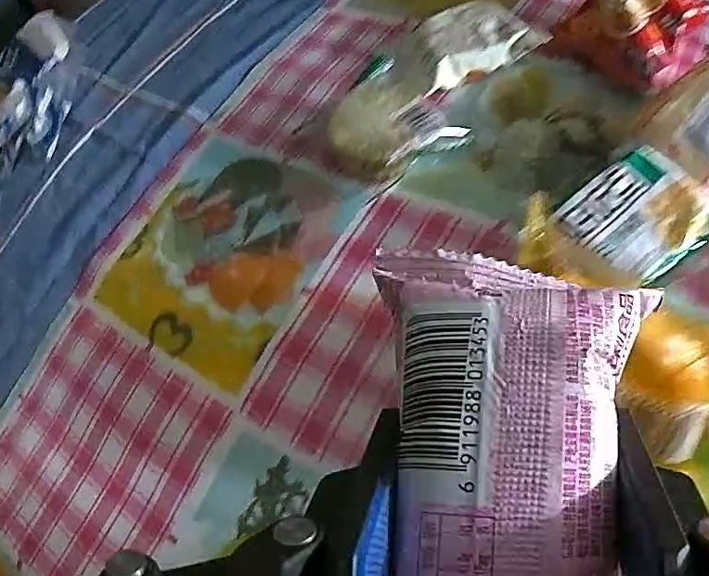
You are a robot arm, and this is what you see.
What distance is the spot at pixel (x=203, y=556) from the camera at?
About 20.8cm
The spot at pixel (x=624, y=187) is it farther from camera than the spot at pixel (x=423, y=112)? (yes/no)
No
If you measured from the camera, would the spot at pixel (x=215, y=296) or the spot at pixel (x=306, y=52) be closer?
The spot at pixel (x=215, y=296)
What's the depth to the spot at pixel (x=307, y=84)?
About 33.0cm
